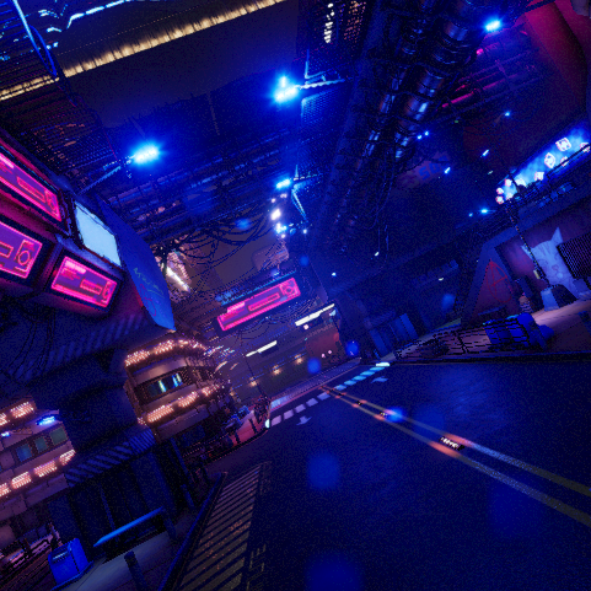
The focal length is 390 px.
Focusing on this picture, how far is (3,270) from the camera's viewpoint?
991 centimetres

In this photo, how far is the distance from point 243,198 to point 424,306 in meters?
20.8

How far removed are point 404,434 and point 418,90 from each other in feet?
43.2

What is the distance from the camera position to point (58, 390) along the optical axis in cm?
1638

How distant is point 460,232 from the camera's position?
3929cm

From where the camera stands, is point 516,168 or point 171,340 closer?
point 171,340

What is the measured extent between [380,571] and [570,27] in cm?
3752

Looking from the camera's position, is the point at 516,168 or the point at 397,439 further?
the point at 516,168

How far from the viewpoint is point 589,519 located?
510cm

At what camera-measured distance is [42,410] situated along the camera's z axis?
30.5 meters

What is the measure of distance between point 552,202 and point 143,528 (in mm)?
22318

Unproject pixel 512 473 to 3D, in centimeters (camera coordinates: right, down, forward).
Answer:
(405, 332, 707)

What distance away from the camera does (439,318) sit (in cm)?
3746

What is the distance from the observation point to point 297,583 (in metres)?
7.06

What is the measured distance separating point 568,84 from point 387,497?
33.6 metres

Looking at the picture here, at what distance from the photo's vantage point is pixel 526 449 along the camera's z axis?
770 centimetres

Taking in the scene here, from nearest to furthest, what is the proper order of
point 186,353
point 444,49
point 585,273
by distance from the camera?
1. point 444,49
2. point 585,273
3. point 186,353

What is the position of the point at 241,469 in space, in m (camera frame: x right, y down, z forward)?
(-2.60, 8.51, 18.99)

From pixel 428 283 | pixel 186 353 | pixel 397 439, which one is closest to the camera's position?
pixel 397 439

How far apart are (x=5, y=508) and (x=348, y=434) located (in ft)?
94.5

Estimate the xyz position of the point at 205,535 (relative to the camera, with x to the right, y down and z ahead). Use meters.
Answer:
(-2.78, 7.50, 12.17)

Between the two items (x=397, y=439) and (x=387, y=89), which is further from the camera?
(x=387, y=89)

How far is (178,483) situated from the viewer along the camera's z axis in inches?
678
